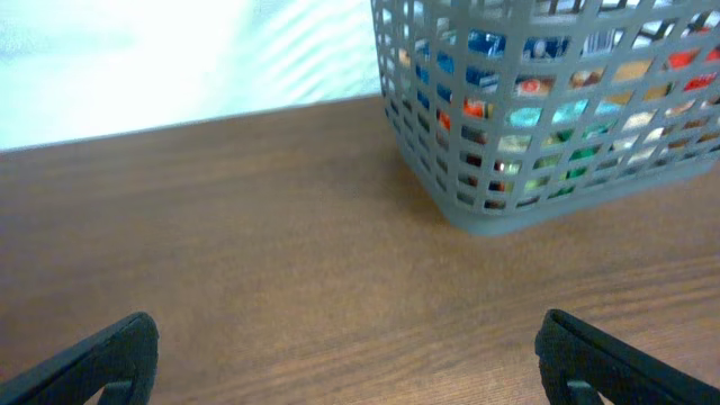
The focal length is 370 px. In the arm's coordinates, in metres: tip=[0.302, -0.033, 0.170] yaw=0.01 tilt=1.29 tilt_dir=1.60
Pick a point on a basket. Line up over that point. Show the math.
Basket: pixel (551, 95)
Going straight down, the gripper lands: below the picture
Error right in the picture ~ 0.117 m
Error up in the picture ~ 0.161 m
Picture right, in the arm's axes = (cos(yaw), sin(yaw)) = (cos(0.01), sin(0.01)) = (1.000, 0.010)
Picture up, in the arm's axes = (-sin(yaw), cos(yaw)) = (-0.010, 1.000)
Move = error right * picture right + error up * picture up = 0.117 * (1.000, 0.010) + 0.161 * (-0.010, 1.000) = (0.115, 0.162) m
Goal = tip + move = (0.302, -0.033) + (0.115, 0.162) = (0.417, 0.129) m
Length of the move = sqrt(0.115**2 + 0.162**2) = 0.199 m
Already lined up (within 0.02 m)? 0.199 >= 0.02, so no
